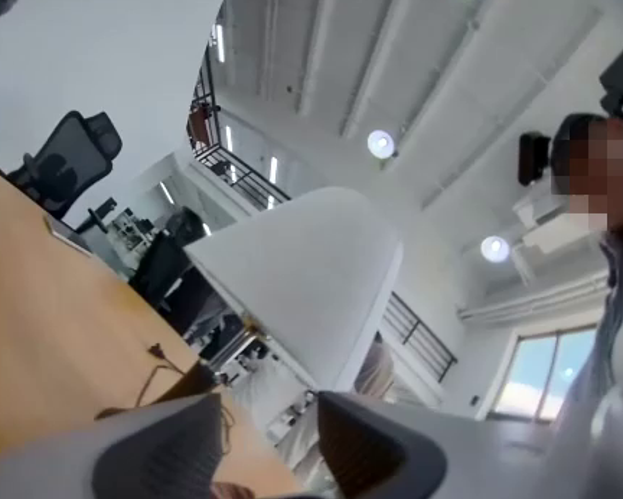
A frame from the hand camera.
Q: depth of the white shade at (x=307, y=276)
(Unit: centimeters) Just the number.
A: 14.3
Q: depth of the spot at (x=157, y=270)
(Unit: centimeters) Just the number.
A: 84.7
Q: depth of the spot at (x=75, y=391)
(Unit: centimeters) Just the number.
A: 10.9
